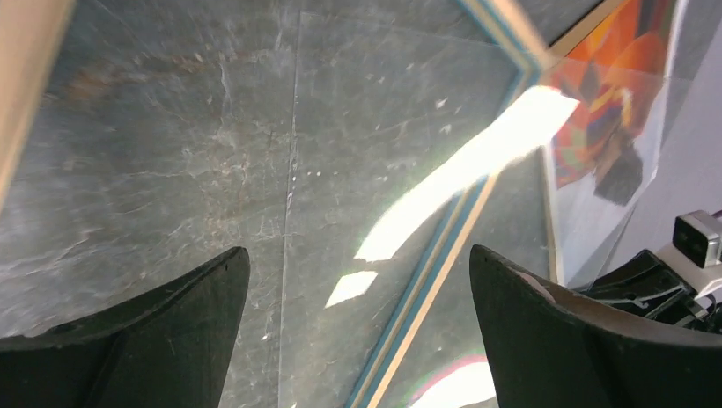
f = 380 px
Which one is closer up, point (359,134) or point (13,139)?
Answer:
point (13,139)
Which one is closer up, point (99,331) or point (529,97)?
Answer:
point (99,331)
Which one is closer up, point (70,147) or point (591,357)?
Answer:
point (591,357)
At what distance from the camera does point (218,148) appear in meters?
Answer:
0.214
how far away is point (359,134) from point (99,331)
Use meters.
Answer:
0.216
